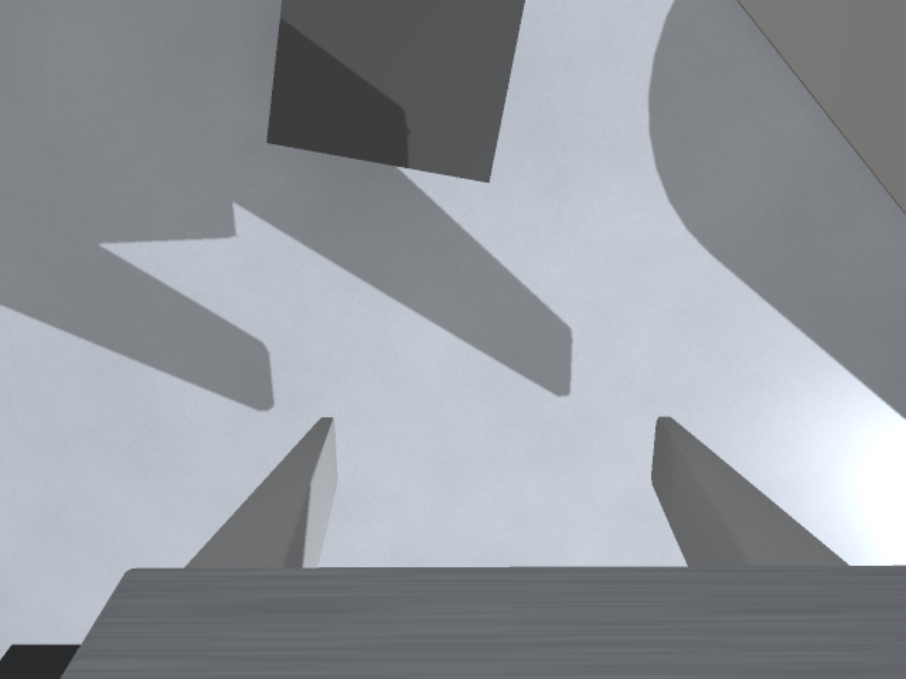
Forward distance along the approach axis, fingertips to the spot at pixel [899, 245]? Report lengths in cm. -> 2.1
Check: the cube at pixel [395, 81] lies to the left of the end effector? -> yes
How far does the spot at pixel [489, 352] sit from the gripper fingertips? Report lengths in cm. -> 2.3
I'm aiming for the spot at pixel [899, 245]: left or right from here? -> right
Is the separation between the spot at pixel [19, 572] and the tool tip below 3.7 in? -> no
